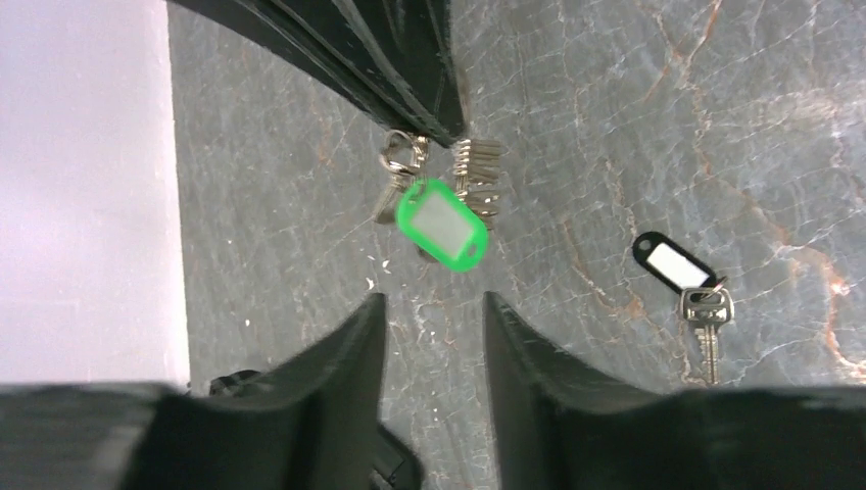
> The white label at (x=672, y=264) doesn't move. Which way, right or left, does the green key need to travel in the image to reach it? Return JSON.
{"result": "right"}
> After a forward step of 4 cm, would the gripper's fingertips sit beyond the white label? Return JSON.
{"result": false}
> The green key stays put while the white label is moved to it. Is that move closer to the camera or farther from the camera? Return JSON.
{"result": "closer"}
